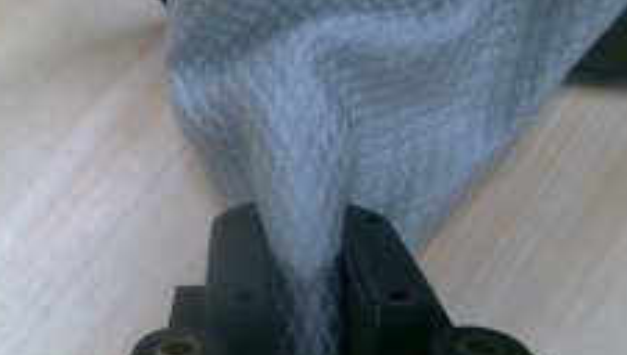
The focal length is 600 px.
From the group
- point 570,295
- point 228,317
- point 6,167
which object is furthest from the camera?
point 570,295

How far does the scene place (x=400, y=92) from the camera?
0.10 m

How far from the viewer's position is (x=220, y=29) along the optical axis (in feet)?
0.29

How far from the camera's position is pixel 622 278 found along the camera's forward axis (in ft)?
0.45

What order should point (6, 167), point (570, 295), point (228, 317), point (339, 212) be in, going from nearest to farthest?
point (228, 317) → point (339, 212) → point (6, 167) → point (570, 295)

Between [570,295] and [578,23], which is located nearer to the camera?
[578,23]

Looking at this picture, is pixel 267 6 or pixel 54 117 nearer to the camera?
pixel 267 6

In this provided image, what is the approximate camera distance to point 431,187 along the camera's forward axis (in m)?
0.11

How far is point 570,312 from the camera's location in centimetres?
13.3

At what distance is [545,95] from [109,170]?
0.08 meters

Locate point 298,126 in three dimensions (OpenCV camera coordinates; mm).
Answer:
(-2, -7, 86)

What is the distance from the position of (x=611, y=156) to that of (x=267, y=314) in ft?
0.34

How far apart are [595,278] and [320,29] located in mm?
86

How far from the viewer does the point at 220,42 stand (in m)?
0.09

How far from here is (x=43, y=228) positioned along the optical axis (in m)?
0.11

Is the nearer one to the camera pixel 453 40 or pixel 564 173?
pixel 453 40

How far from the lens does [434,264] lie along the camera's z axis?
127 mm

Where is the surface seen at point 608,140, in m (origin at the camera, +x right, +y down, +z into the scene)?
(0.066, -0.008, 0.147)

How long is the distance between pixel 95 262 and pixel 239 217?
38 millimetres

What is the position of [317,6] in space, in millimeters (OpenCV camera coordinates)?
(0, -25, 92)

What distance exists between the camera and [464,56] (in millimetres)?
105

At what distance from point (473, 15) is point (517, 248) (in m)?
0.06

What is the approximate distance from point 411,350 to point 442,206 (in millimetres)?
45
